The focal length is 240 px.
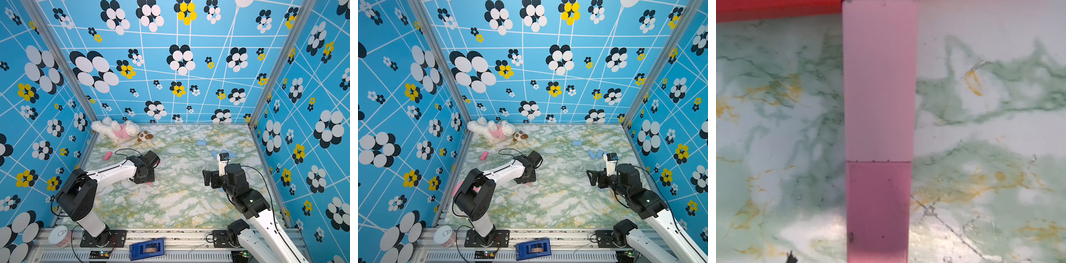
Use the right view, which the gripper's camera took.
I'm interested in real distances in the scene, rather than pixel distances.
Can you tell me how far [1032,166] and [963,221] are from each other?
4.1 centimetres

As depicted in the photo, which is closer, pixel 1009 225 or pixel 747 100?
pixel 747 100

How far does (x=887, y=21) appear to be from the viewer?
0.10 metres

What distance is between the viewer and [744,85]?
10.2cm

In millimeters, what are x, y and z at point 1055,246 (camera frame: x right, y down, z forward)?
(84, 57, 136)

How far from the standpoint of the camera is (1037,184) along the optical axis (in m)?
0.13

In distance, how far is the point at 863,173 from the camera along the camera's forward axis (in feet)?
0.33

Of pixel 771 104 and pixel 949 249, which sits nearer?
pixel 771 104

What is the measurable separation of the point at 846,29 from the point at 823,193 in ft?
0.24

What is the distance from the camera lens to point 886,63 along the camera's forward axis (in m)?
0.10

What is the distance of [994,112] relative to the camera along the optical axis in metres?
0.12

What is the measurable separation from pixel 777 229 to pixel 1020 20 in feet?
0.49

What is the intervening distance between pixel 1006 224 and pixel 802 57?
0.13 metres

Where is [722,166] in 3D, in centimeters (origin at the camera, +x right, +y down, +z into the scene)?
(-8.4, 1.6, 10.5)

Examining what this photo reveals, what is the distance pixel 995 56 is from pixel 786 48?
9.5cm

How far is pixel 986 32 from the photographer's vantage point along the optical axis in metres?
0.12

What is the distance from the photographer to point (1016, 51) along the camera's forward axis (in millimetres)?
119

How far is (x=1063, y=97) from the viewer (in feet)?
0.42

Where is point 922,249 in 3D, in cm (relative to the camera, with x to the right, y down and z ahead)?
(1.6, 5.8, 12.6)

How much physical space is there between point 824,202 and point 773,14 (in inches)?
3.30
